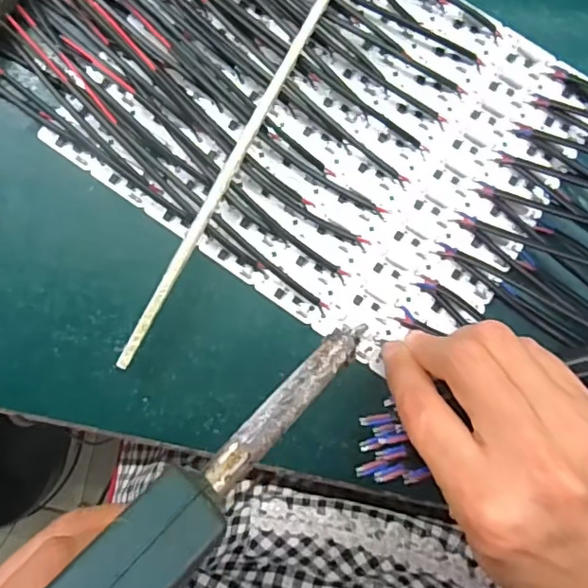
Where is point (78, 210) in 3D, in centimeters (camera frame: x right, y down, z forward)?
(-11.4, -4.6, 27.7)

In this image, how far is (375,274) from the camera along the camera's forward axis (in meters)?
0.288

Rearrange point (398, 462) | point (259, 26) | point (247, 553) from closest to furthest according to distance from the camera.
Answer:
point (398, 462) → point (259, 26) → point (247, 553)

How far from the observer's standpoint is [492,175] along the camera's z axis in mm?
291

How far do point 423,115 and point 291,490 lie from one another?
236mm

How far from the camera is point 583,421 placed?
0.219 m

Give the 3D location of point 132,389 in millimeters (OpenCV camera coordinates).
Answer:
(-82, 44, 282)

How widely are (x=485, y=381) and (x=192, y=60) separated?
0.673 ft

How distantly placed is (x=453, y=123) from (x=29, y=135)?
0.228m

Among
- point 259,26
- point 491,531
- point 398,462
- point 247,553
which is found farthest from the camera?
point 247,553

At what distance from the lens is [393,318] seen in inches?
11.37

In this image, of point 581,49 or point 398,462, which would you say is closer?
point 398,462

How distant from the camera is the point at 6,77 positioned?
0.875ft

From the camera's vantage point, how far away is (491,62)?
289 mm

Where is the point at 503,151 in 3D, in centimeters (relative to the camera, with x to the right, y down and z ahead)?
(11.2, -7.9, 29.0)

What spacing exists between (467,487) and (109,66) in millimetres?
251

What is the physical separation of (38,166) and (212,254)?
0.341 feet

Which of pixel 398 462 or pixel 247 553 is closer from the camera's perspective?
pixel 398 462

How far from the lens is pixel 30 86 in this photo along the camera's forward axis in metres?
0.267

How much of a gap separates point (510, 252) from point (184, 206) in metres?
0.172

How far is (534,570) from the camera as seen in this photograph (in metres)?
0.216

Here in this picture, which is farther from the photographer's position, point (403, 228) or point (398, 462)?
point (403, 228)

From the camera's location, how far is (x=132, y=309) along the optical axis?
0.920ft
